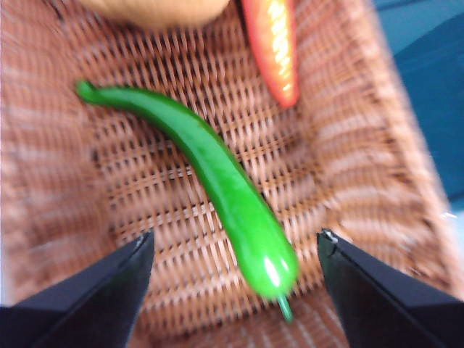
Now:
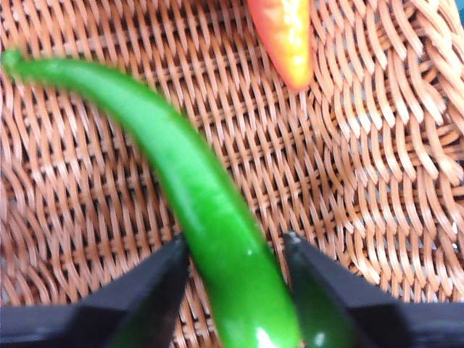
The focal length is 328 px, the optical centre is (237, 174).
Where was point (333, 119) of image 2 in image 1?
[312, 127]
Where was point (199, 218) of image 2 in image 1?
[227, 192]
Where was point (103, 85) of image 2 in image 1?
[157, 105]
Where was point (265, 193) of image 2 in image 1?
[267, 181]
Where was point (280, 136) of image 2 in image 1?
[276, 139]
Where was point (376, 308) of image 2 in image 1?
on the gripper
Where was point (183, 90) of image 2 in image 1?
[206, 107]
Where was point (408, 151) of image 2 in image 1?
[364, 147]
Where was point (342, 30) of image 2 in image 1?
[319, 65]
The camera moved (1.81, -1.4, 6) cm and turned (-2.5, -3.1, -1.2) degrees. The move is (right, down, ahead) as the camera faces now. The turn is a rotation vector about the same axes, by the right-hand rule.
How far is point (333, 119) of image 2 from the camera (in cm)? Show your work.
In image 1: (312, 127)
Lens distortion: small
With the camera's turn undone = (312, 127) rotated by (2.5, 3.1, 1.2) degrees = (333, 113)
Shift in y = 113 - 119 = -6 px, too small to triangulate
Depth: about 15.3 cm
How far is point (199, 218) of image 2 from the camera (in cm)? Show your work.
In image 1: (227, 192)
Lens distortion: small
With the camera's turn undone = (227, 192) rotated by (2.5, 3.1, 1.2) degrees = (245, 178)
Shift in x = 245 - 199 = 46 px
Pixels from centre = 245 - 237 = 8 px
Depth = (focal length * move right - pixels from centre * move ahead) / shift = (328 * 1.81 - 8 * 6) / 46 = (593.68 - 48) / 46 = 545.68 / 46 = 11.9 cm
